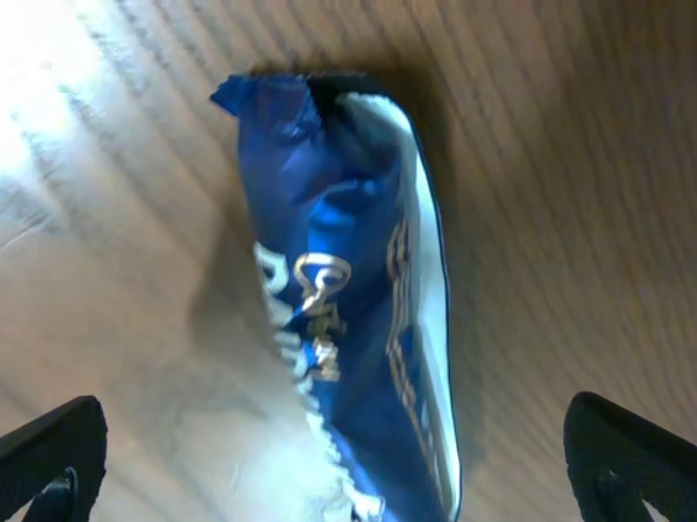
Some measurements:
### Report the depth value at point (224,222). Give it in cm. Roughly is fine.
~10 cm.

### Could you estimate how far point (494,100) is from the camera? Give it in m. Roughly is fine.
~0.10 m.

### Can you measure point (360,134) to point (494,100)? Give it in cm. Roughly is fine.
~4 cm.

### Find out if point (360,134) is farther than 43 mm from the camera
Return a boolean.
True

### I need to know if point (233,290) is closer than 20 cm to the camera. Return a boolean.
True

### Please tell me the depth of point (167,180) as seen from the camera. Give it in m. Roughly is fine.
~0.10 m.

